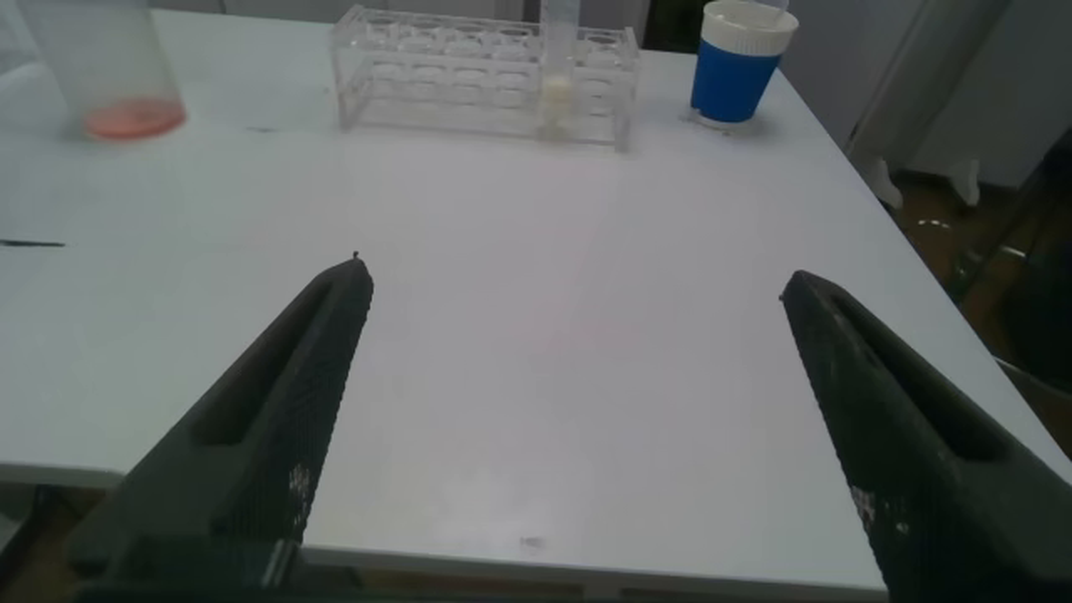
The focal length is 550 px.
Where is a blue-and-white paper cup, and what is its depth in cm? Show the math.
Pixel: (746, 39)
Edge pixels: (697, 58), (775, 69)
Span in the image = √((775 − 697)² + (69 − 58)²) = 79 px
True span ≈ 6.5 cm
Distance = focal length × true span / span in the image = 550 × 6.5 / 79 = 45.3 cm
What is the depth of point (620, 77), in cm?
43.1
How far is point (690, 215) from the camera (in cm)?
39.0
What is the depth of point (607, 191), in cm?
40.5
